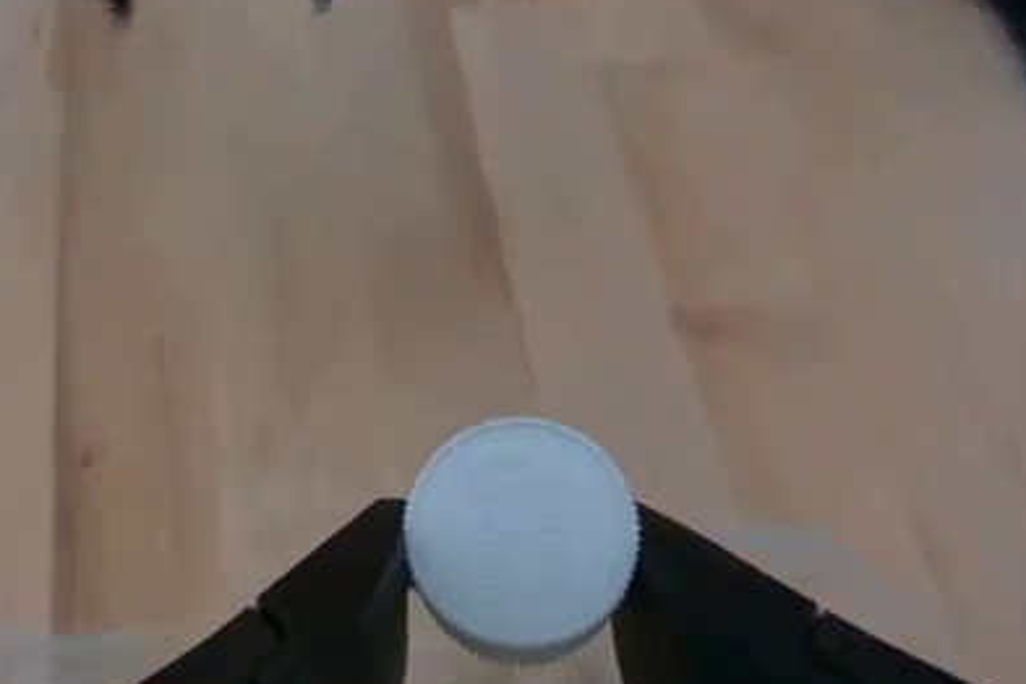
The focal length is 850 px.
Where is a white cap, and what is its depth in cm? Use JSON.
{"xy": [520, 526], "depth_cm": 9.4}
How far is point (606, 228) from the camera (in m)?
0.274
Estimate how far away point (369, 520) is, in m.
0.098
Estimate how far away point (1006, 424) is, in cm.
24.7
